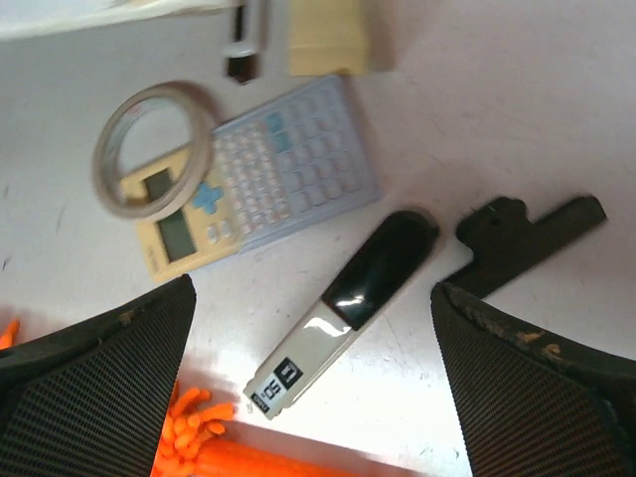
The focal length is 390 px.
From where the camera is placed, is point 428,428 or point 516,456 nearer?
point 516,456

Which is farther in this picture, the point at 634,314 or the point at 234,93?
the point at 234,93

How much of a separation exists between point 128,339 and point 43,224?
0.265 meters

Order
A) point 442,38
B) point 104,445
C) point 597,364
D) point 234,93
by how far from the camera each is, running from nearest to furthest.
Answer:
point 597,364 → point 104,445 → point 442,38 → point 234,93

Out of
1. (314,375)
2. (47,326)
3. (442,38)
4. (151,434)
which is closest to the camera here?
(151,434)

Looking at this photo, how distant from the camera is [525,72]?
22.2cm

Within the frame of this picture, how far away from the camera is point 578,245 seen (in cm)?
21.7

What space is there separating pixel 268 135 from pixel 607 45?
0.638ft

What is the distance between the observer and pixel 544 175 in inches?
8.69

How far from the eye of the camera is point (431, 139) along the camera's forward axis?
0.768 ft

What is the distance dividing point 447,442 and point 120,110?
12.03 inches

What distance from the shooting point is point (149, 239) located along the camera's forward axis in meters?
0.262

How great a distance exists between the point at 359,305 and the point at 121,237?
191 mm

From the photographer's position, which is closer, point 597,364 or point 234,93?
point 597,364

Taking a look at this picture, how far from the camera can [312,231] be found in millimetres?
251

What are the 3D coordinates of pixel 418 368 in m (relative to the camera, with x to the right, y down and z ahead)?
(0.062, 0.076, 0.237)

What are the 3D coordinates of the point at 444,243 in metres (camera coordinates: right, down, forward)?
(0.076, 0.001, 0.233)

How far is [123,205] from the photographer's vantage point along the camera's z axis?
0.257 meters

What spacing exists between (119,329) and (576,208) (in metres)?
0.224

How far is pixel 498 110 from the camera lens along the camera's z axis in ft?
0.740

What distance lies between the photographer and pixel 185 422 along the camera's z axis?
0.794 ft

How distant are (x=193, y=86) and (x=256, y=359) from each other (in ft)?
0.623

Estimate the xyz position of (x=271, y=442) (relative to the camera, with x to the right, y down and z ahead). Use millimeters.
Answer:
(-30, 132, 259)
